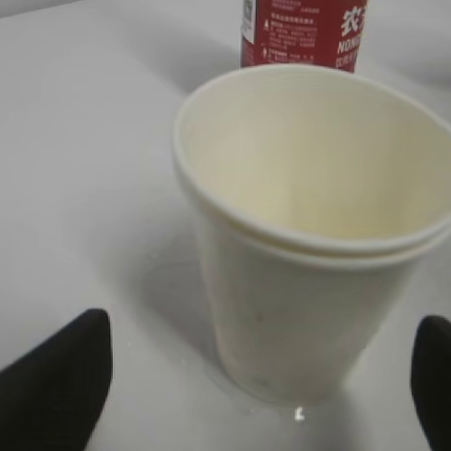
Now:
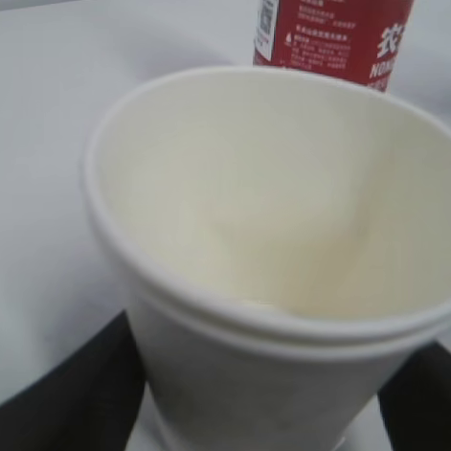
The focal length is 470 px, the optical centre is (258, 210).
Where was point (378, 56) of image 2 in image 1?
[343, 35]
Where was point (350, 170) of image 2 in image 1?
[300, 123]
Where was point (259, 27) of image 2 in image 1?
[244, 16]
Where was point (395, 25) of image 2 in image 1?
[355, 7]
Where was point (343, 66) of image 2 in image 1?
[313, 45]
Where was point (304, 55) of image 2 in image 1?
[279, 37]
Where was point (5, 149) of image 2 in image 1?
[39, 132]
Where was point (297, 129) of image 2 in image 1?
[258, 94]
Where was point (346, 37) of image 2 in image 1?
[312, 21]
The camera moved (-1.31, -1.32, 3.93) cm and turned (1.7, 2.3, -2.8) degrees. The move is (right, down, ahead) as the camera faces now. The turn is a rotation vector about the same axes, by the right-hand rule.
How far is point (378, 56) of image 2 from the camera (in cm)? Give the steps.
Match in image 1: (343, 35)
Lens distortion: small
Without the rotation = (343, 35) rotated by (-1.7, -2.3, 2.8) degrees = (331, 56)
Shift in x = 331 − 378 = -47 px
Pixels from centre = 331 − 258 = 73 px
Depth = (focal length × move right − pixels from centre × move ahead) ÷ shift = (470 × (-1.31) − 73 × 3.93) ÷ (-47) = (-615.7 − 286.89) ÷ (-47) = -902.59 ÷ (-47) = 19.2 cm
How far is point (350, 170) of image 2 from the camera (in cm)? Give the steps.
Match in image 1: (300, 123)
Lens distortion: small
Without the rotation = (300, 123) rotated by (-1.7, -2.3, 2.8) degrees = (285, 139)
Shift in x = 285 − 350 = -65 px
Pixels from centre = 285 − 258 = 27 px
Depth = (focal length × move right − pixels from centre × move ahead) ÷ shift = (470 × (-1.31) − 27 × 3.93) ÷ (-65) = (-615.7 − 106.11) ÷ (-65) = -721.81 ÷ (-65) = 11.1 cm
